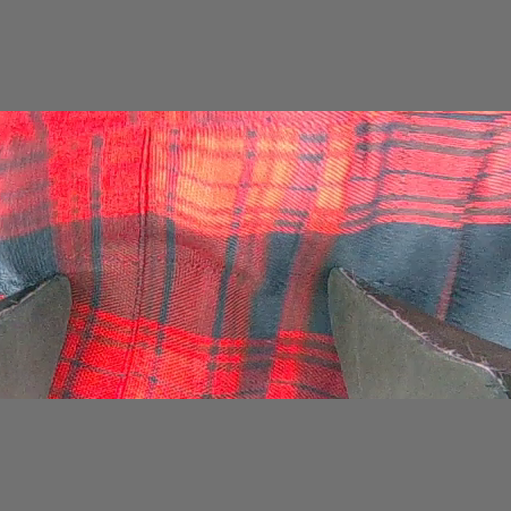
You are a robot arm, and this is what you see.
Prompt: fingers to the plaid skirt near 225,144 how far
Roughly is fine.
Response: about 2 inches

